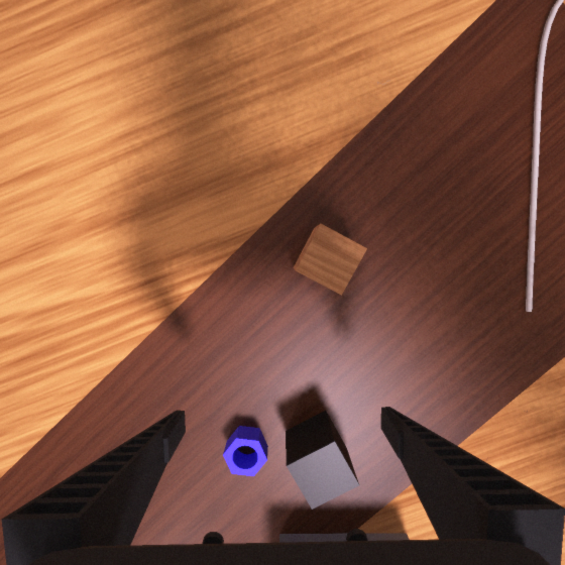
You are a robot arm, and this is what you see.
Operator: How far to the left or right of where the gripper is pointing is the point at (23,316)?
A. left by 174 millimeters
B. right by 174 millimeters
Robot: A.
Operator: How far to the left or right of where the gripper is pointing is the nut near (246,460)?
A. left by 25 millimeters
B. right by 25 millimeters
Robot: A.
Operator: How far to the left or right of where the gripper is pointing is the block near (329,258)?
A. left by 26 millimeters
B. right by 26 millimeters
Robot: B.
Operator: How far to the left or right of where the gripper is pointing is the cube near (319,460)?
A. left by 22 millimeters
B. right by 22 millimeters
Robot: B.
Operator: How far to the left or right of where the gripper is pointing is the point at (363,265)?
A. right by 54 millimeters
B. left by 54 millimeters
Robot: A.
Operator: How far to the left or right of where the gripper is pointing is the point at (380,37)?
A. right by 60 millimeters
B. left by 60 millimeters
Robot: A.
